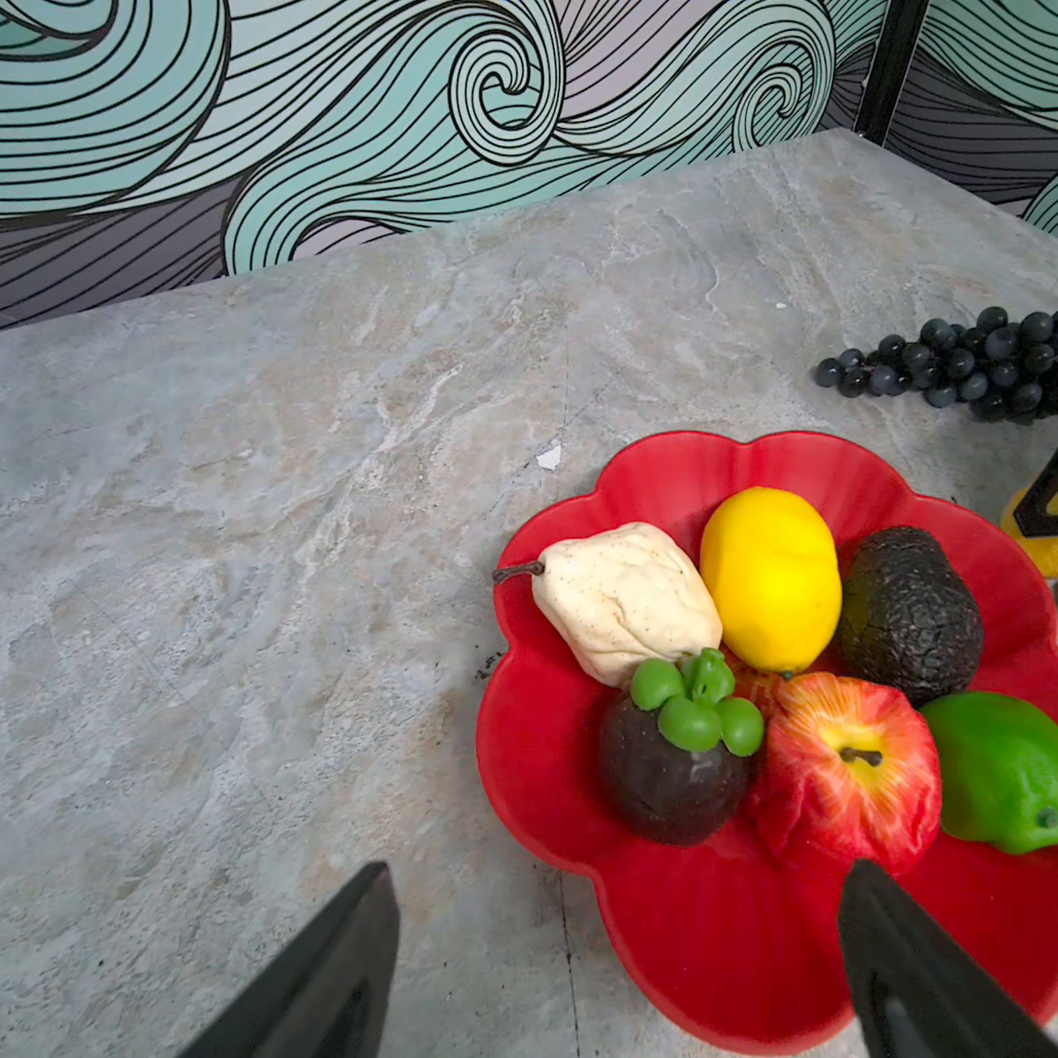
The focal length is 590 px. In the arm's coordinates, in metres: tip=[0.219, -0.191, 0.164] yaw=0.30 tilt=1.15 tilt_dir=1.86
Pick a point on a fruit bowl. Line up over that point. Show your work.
Fruit bowl: at (746, 944)
Where the gripper would land: (600, 990)
Offset right in the image ≈ 0.050 m
Offset up in the image ≈ 0.009 m
Image right, in the arm's axes = (cos(yaw), sin(yaw)) = (cos(0.30), sin(0.30)) = (0.955, 0.296)
Image up, in the arm's axes = (-sin(yaw), cos(yaw)) = (-0.296, 0.955)
Move = offset right × image right + offset up × image up = 0.050 × (0.955, 0.296) + 0.009 × (-0.296, 0.955) = (0.045, 0.023) m
New position = tip + move = (0.219, -0.191) + (0.045, 0.023) = (0.264, -0.168) m
Distance to move = √(0.045² + 0.023²) = 0.051 m
Lined up before moving (within 0.02 m)? 0.051 ≥ 0.02, so no
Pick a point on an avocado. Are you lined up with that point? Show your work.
Avocado: at (911, 614)
Where the gripper would land: (600, 990)
Offset right in the image ≈ 0.127 m
Offset up in the image ≈ 0.113 m
Image right, in the arm's axes = (cos(yaw), sin(yaw)) = (cos(0.30), sin(0.30)) = (0.955, 0.296)
Image up, in the arm's axes = (-sin(yaw), cos(yaw)) = (-0.296, 0.955)
Move = offset right × image right + offset up × image up = 0.127 × (0.955, 0.296) + 0.113 × (-0.296, 0.955) = (0.088, 0.146) m
New position = tip + move = (0.219, -0.191) + (0.088, 0.146) = (0.307, -0.045) m
Distance to move = √(0.088² + 0.146²) = 0.170 m
Lined up (within 0.02 m)? 0.170 ≥ 0.02, so no
